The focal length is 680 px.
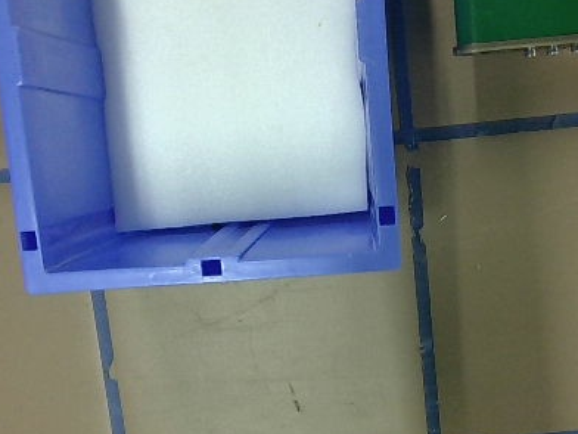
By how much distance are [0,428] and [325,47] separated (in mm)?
385

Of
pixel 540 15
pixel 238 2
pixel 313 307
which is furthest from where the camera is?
pixel 313 307

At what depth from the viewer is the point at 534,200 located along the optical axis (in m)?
0.482

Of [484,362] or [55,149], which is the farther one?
[484,362]

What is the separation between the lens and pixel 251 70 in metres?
0.459

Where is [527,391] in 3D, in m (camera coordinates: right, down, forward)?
(0.181, 0.133, 0.500)

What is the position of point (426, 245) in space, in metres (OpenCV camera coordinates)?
(0.102, 0.021, 0.496)

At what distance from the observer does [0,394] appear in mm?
550

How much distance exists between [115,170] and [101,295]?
0.357 feet

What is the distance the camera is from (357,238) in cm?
40.9

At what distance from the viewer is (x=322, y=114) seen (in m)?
0.457

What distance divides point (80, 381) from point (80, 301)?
0.063 m

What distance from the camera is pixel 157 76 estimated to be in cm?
46.5

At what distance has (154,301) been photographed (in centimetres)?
52.6

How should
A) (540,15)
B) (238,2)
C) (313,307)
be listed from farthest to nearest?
(313,307), (238,2), (540,15)

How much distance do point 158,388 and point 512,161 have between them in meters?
0.317

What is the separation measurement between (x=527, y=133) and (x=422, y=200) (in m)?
0.088

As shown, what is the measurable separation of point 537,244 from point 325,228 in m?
0.163

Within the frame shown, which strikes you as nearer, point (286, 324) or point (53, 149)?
point (53, 149)

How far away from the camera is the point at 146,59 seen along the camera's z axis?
46.5 centimetres

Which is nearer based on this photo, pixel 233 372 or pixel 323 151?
pixel 323 151

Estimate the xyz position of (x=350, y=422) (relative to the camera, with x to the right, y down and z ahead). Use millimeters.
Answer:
(47, 159, 520)

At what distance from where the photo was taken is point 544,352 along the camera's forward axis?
1.624ft
